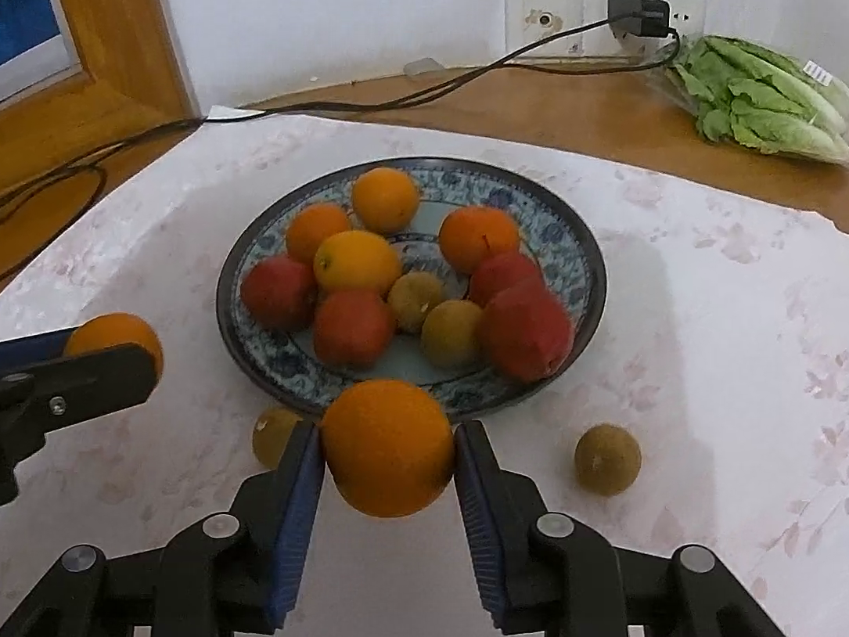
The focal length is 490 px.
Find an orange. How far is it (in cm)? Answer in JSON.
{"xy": [388, 444], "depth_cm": 10.9}
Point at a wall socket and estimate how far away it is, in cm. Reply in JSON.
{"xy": [540, 9], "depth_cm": 40.9}
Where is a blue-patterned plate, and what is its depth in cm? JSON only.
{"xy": [279, 363], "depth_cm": 19.1}
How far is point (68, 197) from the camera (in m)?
0.364
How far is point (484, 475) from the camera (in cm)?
9.3
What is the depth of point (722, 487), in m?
0.138
